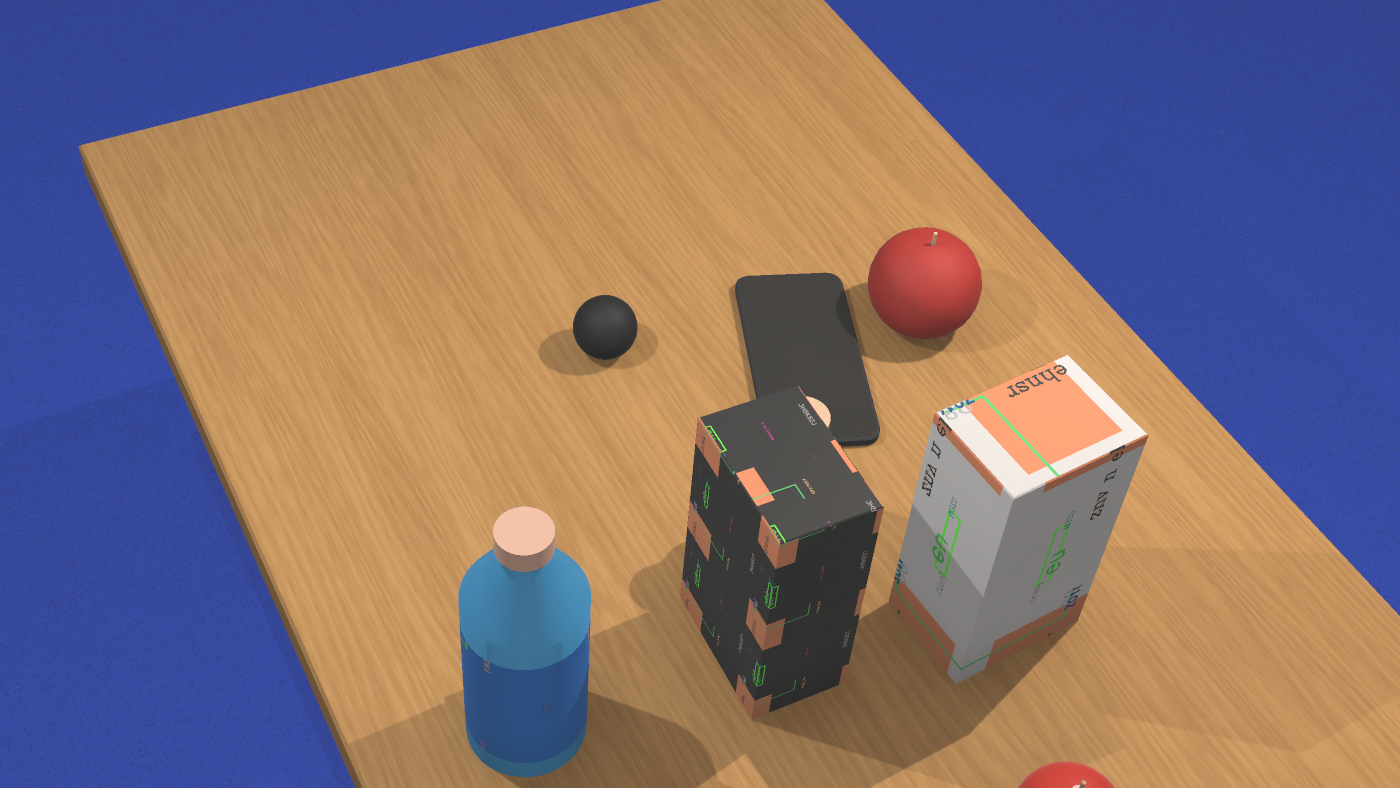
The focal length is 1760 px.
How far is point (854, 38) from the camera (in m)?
1.436
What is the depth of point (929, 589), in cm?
100.2
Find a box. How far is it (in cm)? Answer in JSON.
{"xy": [1013, 515], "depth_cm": 90.4}
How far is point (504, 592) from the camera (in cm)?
86.0
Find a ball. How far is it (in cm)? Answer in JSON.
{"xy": [605, 327], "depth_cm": 114.1}
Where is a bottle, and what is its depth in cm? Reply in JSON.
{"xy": [525, 648], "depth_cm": 86.7}
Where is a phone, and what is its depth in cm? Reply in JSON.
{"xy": [808, 348], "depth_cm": 118.0}
